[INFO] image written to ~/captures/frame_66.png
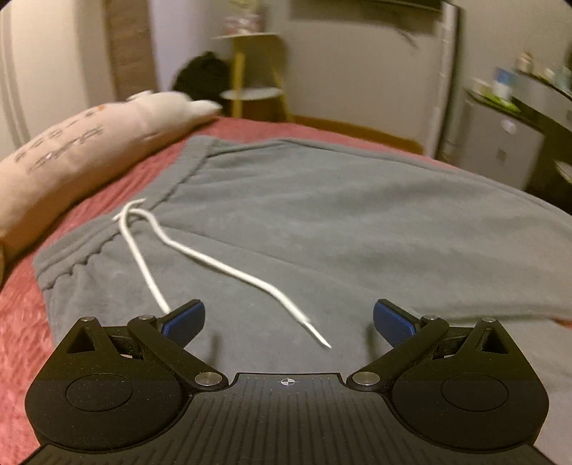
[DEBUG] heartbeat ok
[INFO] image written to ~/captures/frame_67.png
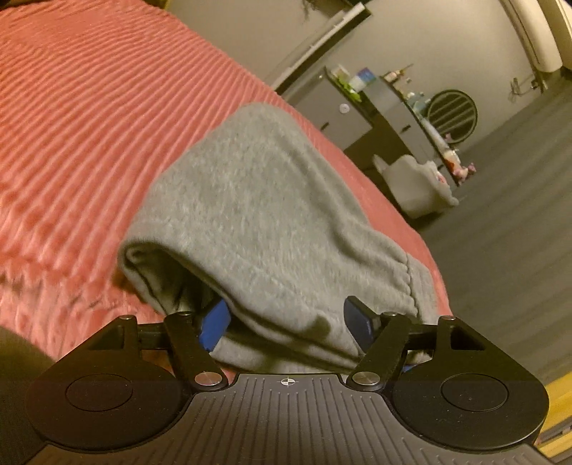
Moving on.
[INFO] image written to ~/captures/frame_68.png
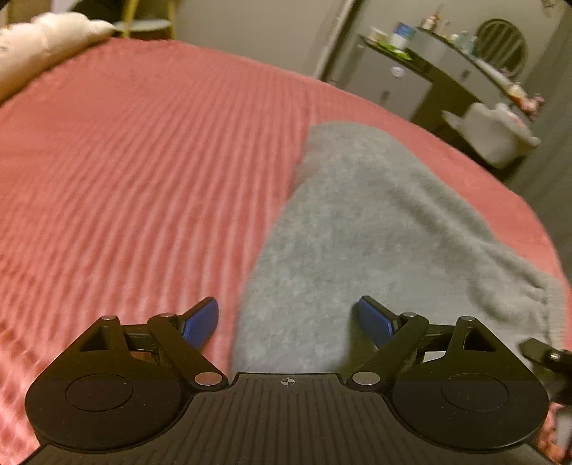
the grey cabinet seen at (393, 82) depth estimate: 1115 mm
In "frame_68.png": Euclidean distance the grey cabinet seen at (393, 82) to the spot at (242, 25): 1011 mm
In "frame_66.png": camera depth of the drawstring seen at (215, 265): 215 mm
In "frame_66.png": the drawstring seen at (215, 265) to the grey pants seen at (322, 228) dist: 104 mm
